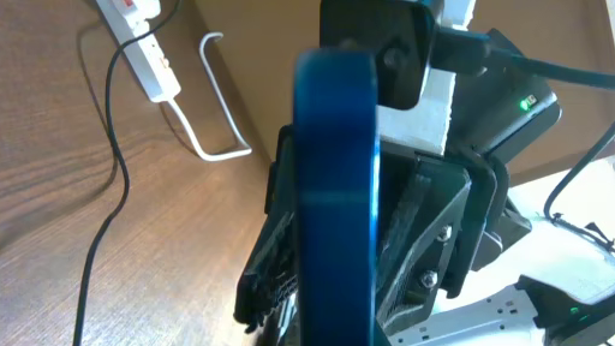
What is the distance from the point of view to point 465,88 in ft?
0.703

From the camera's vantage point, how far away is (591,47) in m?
0.794

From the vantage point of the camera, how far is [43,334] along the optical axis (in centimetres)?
28.3

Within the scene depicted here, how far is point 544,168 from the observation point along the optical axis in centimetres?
87.7

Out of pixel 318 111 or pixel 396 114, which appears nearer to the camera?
pixel 318 111

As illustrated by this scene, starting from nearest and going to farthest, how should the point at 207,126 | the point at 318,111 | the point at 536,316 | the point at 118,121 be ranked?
the point at 318,111, the point at 536,316, the point at 118,121, the point at 207,126

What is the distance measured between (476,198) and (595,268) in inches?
10.32

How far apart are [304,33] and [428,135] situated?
0.756 m

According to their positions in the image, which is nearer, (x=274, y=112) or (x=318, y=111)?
(x=318, y=111)

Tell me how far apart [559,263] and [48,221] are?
0.430 m

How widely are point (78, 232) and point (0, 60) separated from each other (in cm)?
15.4

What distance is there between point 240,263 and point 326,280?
570 millimetres

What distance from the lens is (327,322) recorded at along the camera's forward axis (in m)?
0.062

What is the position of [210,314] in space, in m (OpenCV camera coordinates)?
(-0.118, 0.173, 0.481)

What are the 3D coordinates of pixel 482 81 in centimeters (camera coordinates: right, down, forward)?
(9.7, -5.1, 21.0)

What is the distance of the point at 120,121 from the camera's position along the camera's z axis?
1.509 feet

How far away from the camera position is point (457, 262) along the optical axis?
17.4 cm

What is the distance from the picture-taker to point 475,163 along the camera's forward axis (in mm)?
169

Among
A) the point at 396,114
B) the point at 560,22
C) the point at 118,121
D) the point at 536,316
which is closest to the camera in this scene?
the point at 396,114

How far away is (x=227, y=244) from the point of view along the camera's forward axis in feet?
1.929

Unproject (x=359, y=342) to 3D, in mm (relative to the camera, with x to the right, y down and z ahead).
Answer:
(9, 28, 62)

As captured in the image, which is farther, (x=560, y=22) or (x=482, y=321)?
(x=560, y=22)

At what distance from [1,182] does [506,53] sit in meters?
0.351
